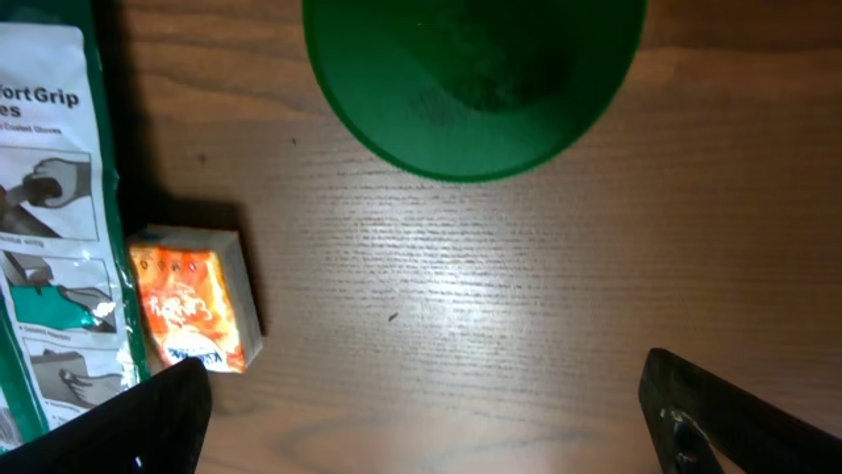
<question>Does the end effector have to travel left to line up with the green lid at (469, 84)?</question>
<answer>No.</answer>
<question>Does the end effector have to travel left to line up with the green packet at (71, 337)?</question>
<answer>Yes.</answer>
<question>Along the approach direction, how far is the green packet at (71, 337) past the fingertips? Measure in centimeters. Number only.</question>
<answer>9.1</answer>
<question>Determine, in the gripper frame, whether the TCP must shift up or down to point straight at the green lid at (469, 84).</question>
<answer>up</answer>
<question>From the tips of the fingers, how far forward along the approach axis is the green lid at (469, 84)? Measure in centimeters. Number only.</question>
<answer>2.0</answer>
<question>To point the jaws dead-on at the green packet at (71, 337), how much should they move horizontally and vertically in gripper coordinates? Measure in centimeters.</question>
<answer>left 16.7, down 5.8</answer>
